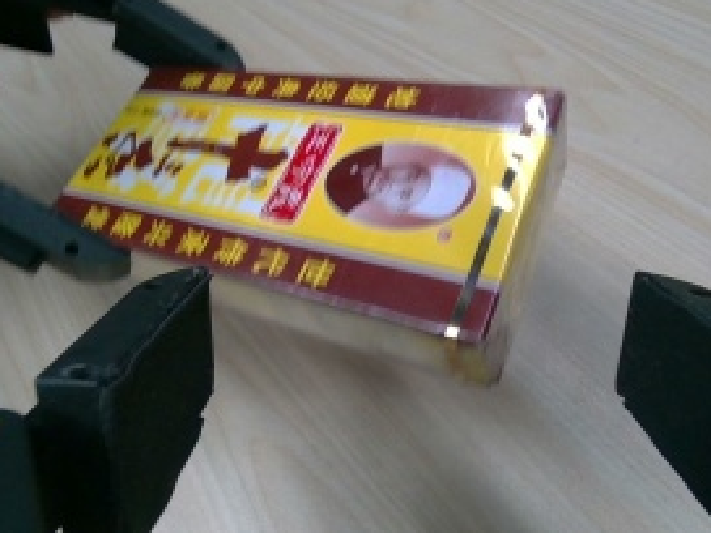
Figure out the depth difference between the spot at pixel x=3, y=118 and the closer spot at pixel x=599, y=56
~6.4 centimeters
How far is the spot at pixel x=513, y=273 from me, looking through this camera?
~10.6 centimeters
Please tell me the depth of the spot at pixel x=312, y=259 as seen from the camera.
~11.5 centimeters
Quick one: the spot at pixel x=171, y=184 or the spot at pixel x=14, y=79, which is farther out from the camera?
The spot at pixel x=14, y=79
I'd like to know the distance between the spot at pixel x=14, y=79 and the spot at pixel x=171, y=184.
~25.3 centimeters
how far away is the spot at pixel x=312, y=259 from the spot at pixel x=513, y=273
~3.9 centimeters
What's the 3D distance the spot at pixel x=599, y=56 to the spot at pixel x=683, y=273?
~11.2 centimeters
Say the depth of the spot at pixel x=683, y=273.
~17.5 centimeters
